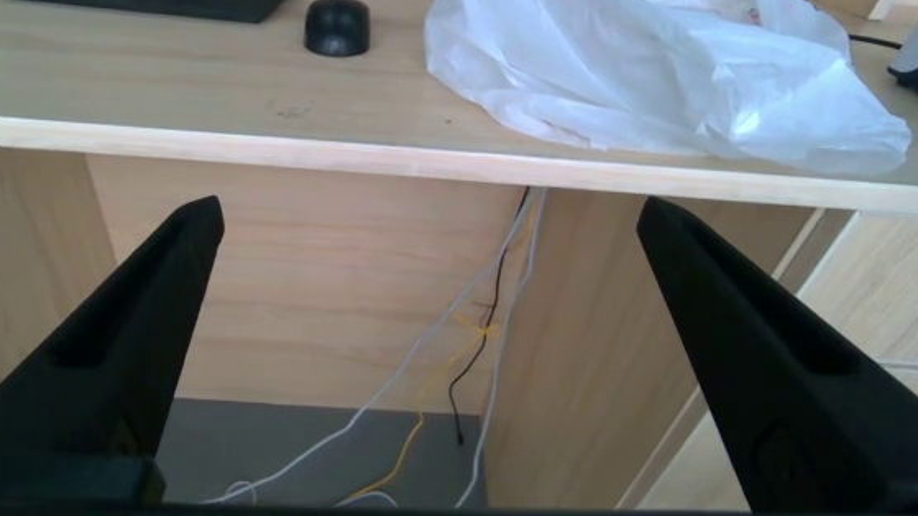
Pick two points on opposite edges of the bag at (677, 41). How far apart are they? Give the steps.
Actual size: about 23.8 cm
Edges: (427, 14), (852, 61)
Size in the image = sqrt((852 - 427)^2 + (61 - 14)^2) = 428 px
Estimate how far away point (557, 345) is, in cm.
73.9
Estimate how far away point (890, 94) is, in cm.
39.8
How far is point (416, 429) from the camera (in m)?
1.128
